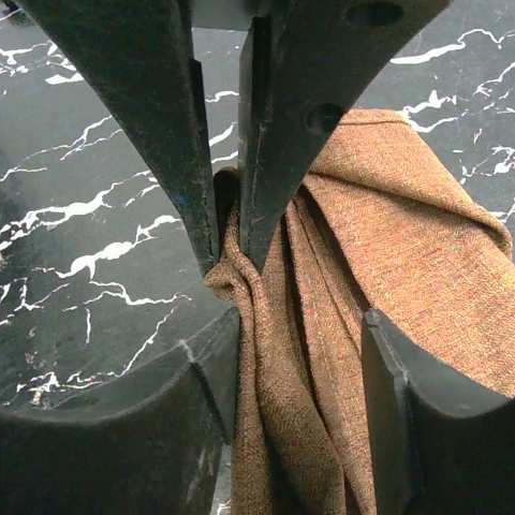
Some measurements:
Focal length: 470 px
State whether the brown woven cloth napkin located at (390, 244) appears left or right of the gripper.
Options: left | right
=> right
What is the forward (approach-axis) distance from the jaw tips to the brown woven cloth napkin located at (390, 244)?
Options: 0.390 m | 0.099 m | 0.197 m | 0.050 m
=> 0.050 m
